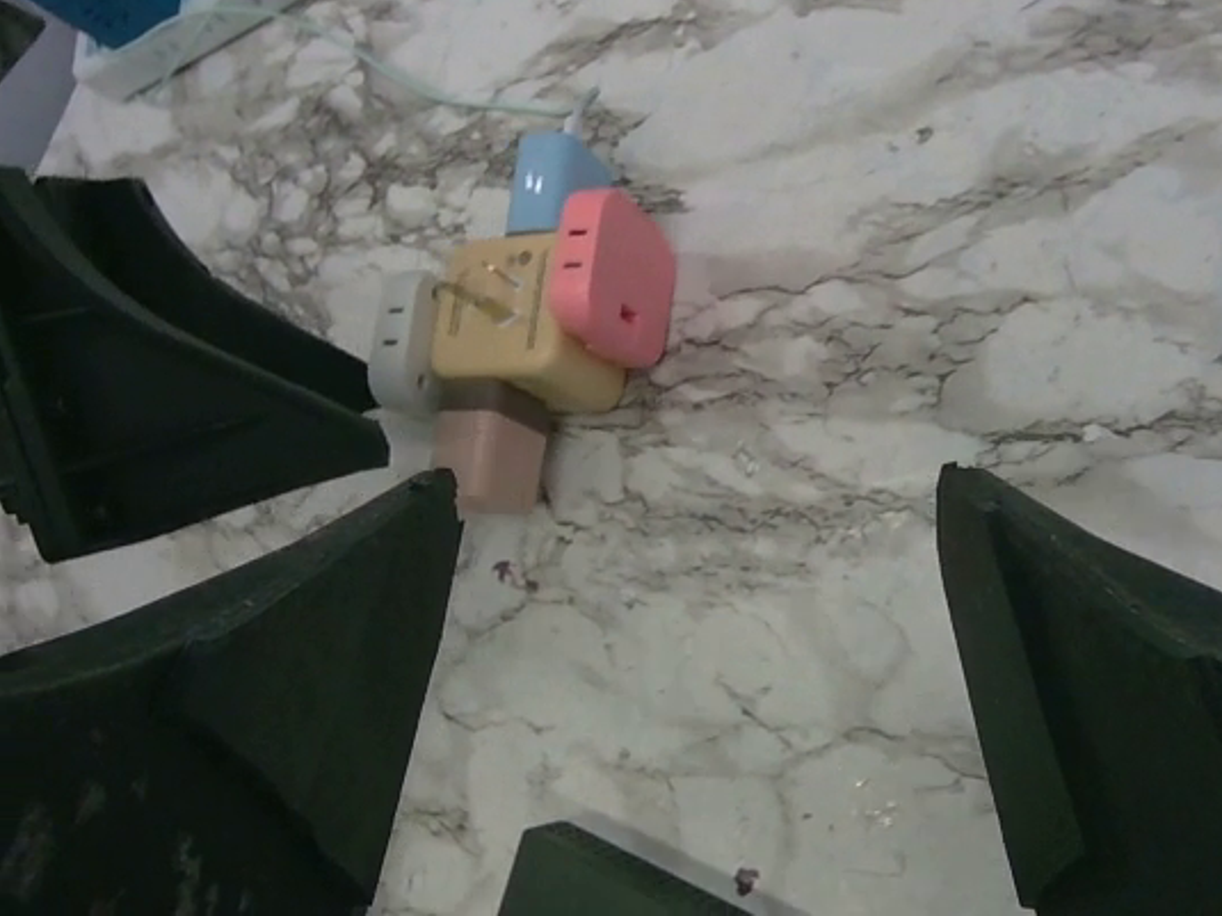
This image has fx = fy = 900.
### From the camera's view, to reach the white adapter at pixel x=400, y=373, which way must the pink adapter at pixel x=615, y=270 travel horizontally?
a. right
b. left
b

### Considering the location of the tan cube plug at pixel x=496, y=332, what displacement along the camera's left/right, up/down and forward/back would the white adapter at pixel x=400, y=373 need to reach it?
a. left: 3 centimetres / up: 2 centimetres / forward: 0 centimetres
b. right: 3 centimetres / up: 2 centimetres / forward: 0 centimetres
b

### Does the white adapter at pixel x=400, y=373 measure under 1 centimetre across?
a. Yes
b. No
b

